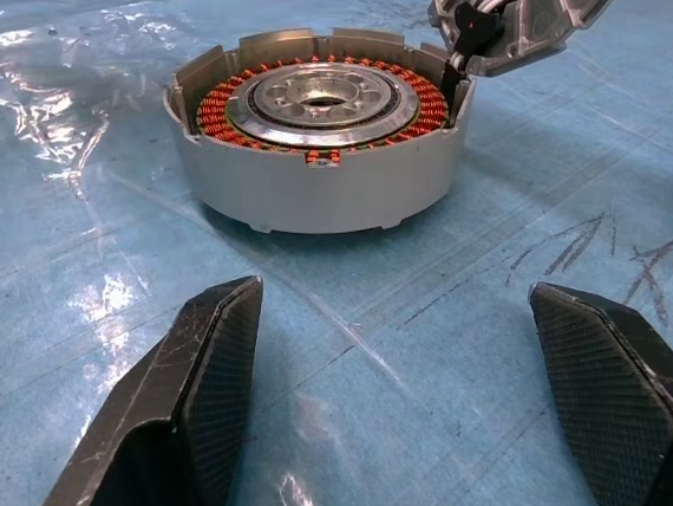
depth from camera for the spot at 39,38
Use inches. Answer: 11.5 in.
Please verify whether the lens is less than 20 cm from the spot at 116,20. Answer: No.
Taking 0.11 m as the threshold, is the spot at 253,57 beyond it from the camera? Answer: Yes.
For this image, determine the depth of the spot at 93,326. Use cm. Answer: 11.6 cm.
